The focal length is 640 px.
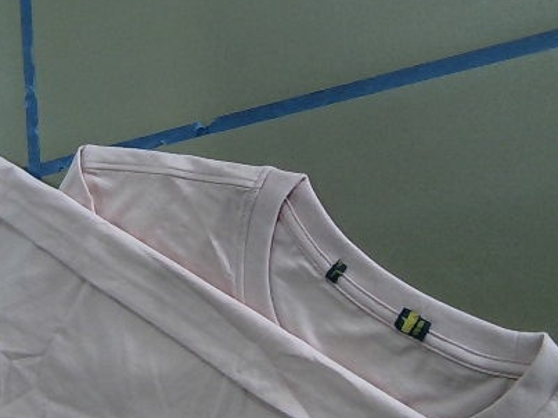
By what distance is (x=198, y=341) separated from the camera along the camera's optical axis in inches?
13.81

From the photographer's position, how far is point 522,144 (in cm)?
33.7

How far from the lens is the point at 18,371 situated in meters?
0.383

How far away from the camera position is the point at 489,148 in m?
0.343

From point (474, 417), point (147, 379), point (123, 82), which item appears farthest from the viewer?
point (123, 82)

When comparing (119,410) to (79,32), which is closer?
(119,410)

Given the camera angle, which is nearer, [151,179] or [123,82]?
[151,179]

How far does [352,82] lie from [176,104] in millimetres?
114

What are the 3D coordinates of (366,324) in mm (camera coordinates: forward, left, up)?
(341, -47, -62)

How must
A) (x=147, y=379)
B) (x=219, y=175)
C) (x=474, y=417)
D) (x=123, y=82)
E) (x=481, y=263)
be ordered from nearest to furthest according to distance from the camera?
(x=474, y=417)
(x=481, y=263)
(x=147, y=379)
(x=219, y=175)
(x=123, y=82)

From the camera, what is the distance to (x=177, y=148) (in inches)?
15.92

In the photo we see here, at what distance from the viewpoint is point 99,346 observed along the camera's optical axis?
14.46 inches

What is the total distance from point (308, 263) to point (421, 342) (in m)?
0.074

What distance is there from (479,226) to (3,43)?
1.175 feet

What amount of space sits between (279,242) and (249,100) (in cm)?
9.3

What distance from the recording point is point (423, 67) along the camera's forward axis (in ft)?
1.193

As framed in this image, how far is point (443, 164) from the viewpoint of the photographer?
349mm

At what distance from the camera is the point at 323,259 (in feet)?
1.159

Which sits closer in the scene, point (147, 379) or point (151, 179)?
point (147, 379)

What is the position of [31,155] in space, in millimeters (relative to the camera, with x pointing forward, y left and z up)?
(441, 170, 37)

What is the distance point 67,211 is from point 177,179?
0.071m

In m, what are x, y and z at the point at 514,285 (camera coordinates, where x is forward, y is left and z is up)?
(0.325, -0.120, -0.039)

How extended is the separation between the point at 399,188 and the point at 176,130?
147 mm
